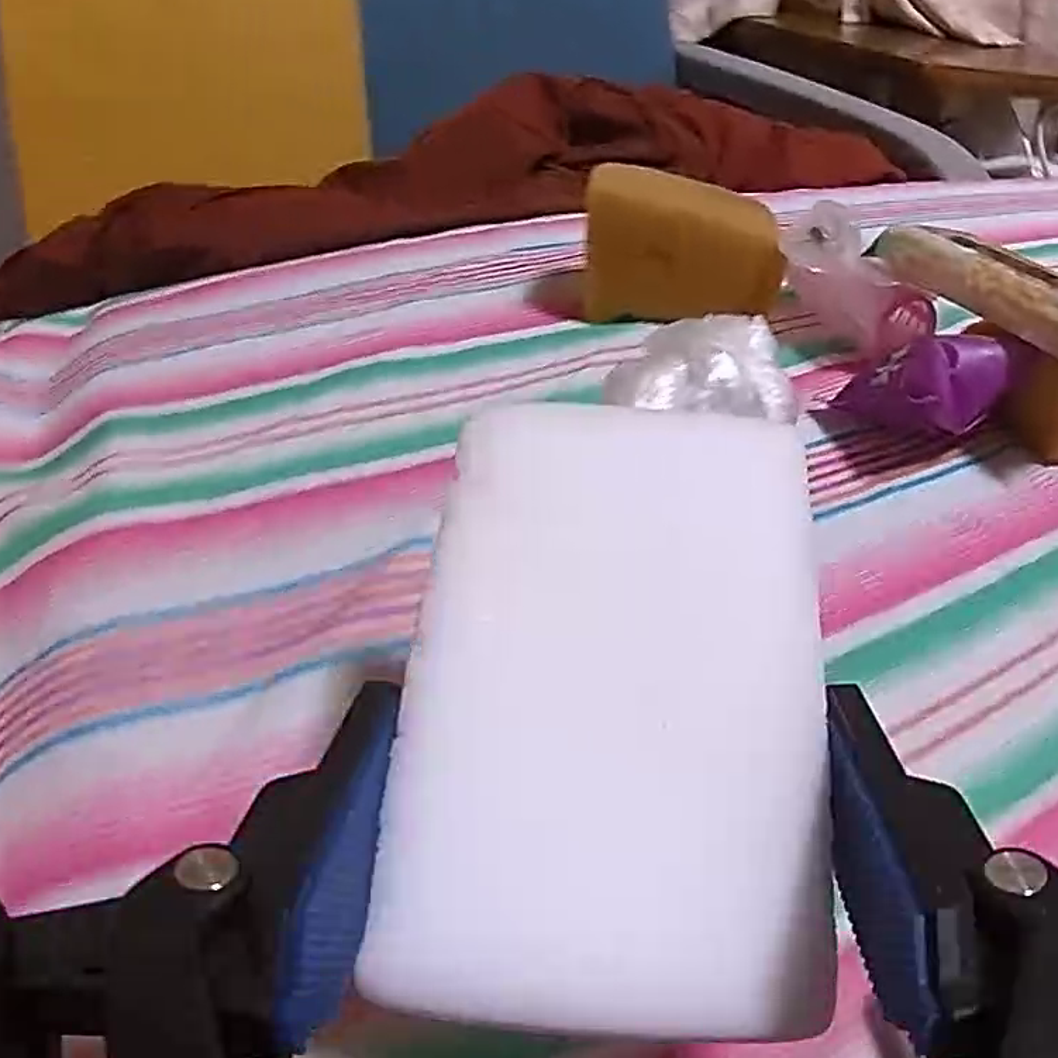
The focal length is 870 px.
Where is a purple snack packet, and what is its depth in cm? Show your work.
Location: (946, 382)
Endpoints: (918, 429), (929, 336)
Size in pixels = √((929 - 918)² + (429 - 336)²) = 94 px
True size ≈ 3.0 cm
Depth = focal length · true size / size in pixels = 870 · 3.0 / 94 = 27.8 cm
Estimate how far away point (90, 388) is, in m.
0.29
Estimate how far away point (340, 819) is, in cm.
8.6
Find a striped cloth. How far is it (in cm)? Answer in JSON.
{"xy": [30, 592], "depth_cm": 20.2}
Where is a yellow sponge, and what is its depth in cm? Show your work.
Location: (679, 248)
Endpoints: (586, 242), (778, 242)
Size in pixels = 778 - 586 = 192 px
True size ≈ 7.3 cm
Depth = focal length · true size / size in pixels = 870 · 7.3 / 192 = 33.1 cm
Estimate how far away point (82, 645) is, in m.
0.19
